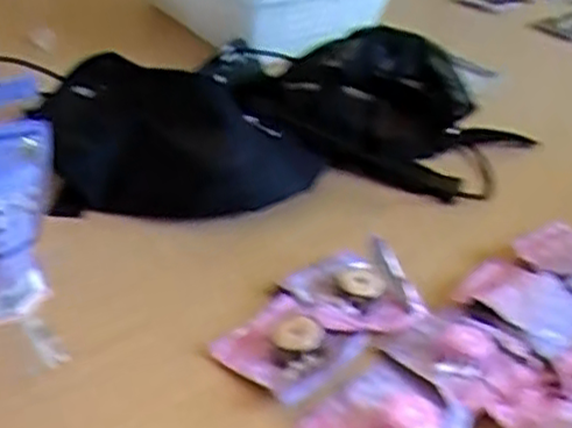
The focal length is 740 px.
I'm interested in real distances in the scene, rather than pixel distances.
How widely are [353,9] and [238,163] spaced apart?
345mm

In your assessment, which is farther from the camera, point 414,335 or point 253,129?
point 253,129

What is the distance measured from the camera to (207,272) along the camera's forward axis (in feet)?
1.945

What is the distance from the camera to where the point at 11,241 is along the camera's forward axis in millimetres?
489

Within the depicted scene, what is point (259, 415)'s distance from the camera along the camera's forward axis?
0.475 meters

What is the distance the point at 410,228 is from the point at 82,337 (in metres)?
0.293

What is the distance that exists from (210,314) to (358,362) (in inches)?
5.01

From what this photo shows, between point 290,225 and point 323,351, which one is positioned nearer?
point 323,351

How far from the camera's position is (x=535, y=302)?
1.793 feet

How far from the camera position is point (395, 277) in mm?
548

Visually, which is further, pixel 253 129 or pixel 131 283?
pixel 253 129

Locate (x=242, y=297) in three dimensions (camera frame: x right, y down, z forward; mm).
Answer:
(-34, 66, 584)

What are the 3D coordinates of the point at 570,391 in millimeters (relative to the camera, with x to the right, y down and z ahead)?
(179, 112, 475)

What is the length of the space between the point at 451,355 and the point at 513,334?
5.6 cm

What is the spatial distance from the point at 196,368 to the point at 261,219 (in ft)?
0.578

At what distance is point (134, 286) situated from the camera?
573mm

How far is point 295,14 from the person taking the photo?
0.787 m

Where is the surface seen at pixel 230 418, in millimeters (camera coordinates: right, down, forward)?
(-35, 129, 465)

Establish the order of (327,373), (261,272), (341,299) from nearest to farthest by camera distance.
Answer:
(327,373) < (341,299) < (261,272)

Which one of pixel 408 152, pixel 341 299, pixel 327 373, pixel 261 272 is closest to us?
pixel 327 373

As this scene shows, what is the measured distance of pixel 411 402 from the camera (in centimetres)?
45.6

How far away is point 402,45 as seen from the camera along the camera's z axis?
700 millimetres

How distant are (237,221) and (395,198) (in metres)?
0.151
